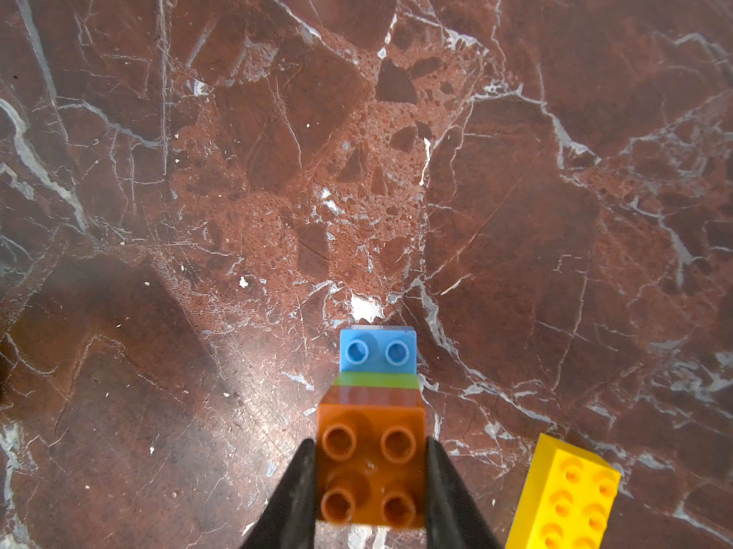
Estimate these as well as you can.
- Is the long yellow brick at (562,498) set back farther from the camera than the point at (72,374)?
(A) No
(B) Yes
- A
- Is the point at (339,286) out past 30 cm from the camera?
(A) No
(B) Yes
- A
